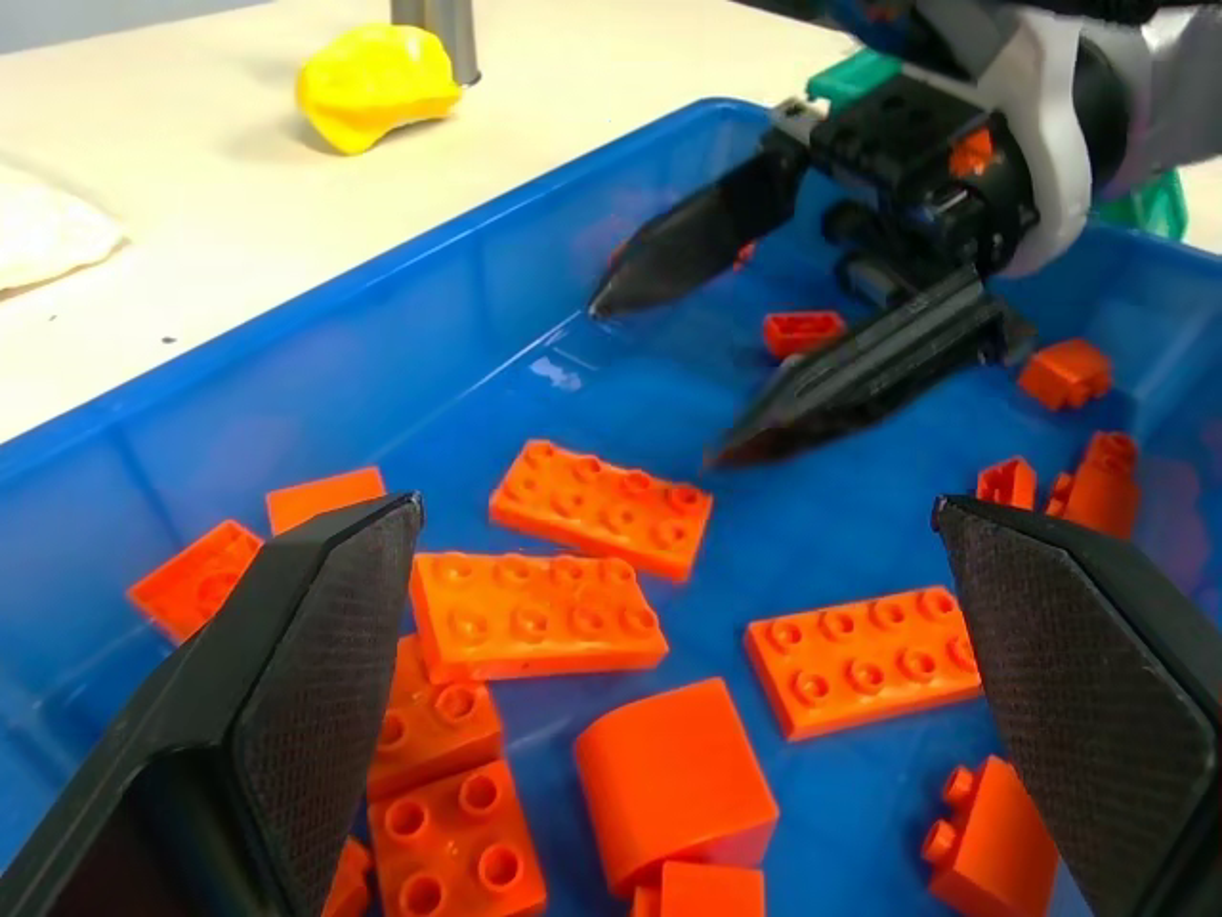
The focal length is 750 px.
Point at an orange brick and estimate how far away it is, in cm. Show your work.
Pixel: (587, 505)
Endpoints: (506, 477), (699, 539)
Span in the image = sqrt((699 - 506)^2 + (539 - 477)^2) = 203 px
Actual span ≈ 5.9 cm
Distance from the camera = focal length * actual span / span in the image = 750 * 5.9 / 203 = 21.8 cm
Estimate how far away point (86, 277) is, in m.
0.303
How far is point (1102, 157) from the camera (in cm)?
19.0
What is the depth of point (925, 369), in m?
0.171
